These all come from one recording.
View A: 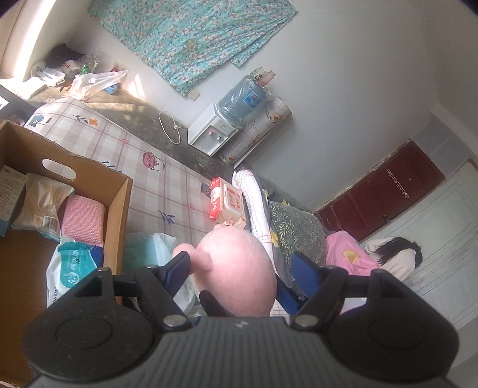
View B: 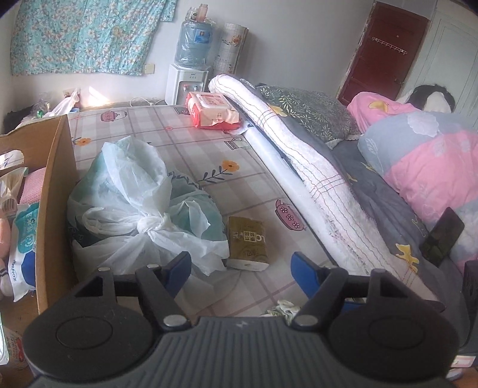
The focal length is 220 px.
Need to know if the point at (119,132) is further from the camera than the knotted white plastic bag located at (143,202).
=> Yep.
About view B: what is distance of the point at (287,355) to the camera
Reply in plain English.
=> Measured from the camera, the point at (287,355) is 4.5 cm away.
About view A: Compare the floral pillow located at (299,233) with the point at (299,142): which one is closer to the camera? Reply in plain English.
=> In the comparison between the floral pillow located at (299,233) and the point at (299,142), the closer to the camera is the floral pillow located at (299,233).
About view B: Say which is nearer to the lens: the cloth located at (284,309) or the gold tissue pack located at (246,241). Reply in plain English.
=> Of the cloth located at (284,309) and the gold tissue pack located at (246,241), nearest the camera position is the cloth.
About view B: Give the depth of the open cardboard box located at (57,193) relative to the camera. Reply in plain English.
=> The estimated depth of the open cardboard box located at (57,193) from the camera is 18.4 cm.
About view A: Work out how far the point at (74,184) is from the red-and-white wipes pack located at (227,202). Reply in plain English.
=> The segment joining the point at (74,184) and the red-and-white wipes pack located at (227,202) has a length of 44.1 cm.
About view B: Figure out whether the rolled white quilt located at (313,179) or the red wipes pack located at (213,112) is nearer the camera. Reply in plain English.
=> Between the red wipes pack located at (213,112) and the rolled white quilt located at (313,179), the one more in the foreground is the rolled white quilt.
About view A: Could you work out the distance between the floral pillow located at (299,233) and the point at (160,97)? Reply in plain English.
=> The estimated distance from the point at (160,97) to the floral pillow located at (299,233) is 164.4 cm.
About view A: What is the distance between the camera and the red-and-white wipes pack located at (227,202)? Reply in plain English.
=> In camera coordinates, the red-and-white wipes pack located at (227,202) has a depth of 67.9 cm.
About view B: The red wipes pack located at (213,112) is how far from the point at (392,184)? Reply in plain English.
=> Straight-line distance, the point at (392,184) to the red wipes pack located at (213,112): 52.5 cm.
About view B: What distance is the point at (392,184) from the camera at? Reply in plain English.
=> Relative to the camera, the point at (392,184) sits at a depth of 52.6 cm.
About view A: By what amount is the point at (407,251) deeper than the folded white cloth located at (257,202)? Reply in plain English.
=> The camera's distance to the point at (407,251) is greater than its distance to the folded white cloth located at (257,202) by 60.5 cm.
